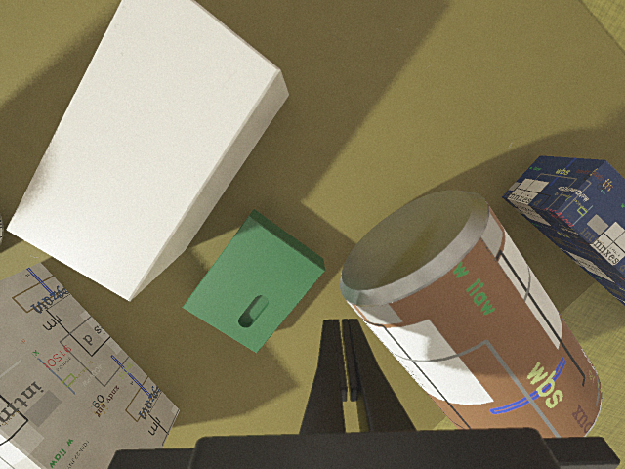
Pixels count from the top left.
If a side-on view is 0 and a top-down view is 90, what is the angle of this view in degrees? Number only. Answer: 74
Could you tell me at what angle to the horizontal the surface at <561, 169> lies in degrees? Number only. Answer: 90
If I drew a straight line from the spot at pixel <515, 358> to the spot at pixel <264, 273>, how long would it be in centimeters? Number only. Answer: 11.6
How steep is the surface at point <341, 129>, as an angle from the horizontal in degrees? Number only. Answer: 0
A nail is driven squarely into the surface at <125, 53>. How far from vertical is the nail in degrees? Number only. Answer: 0
